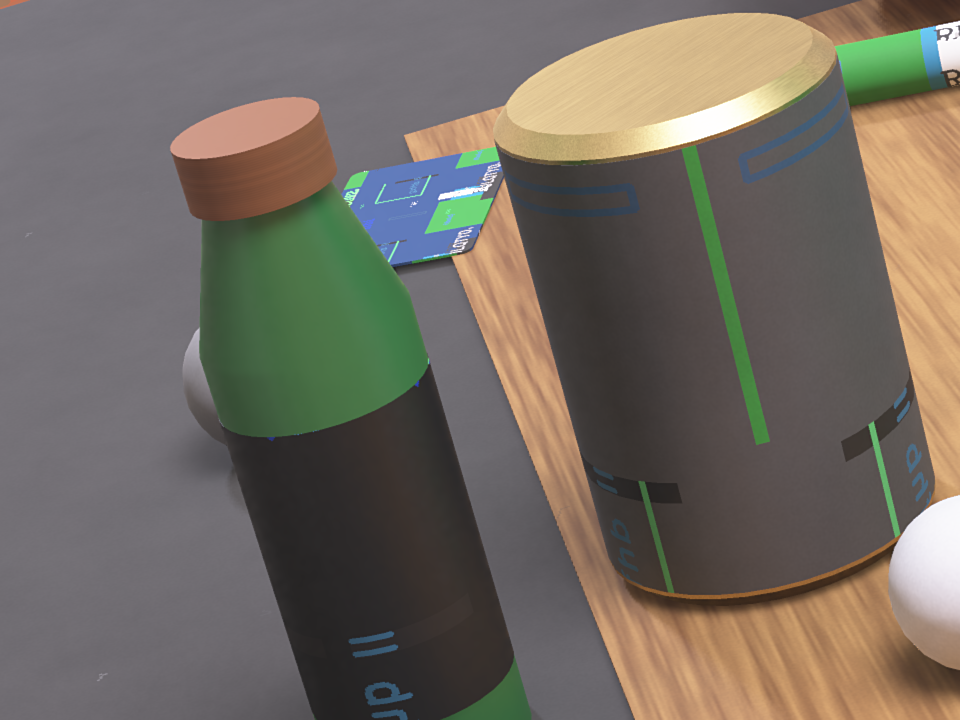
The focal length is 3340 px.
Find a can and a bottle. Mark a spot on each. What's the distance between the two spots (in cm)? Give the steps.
Can: pixel (718, 306), depth ≈ 68.0 cm
Bottle: pixel (339, 432), depth ≈ 64.7 cm
Gap in the image plane ≈ 8.0 cm
Depth gap = 68.0 − 64.7 = 3.3 cm
Distance = √(gap in the image plane² + depth gap²) = √(8.0² + 3.3²) = 8.7 cm
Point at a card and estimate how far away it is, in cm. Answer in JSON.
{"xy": [426, 204], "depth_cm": 99.9}
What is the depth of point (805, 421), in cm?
69.2
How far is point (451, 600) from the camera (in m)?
0.666
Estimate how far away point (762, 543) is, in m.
0.700
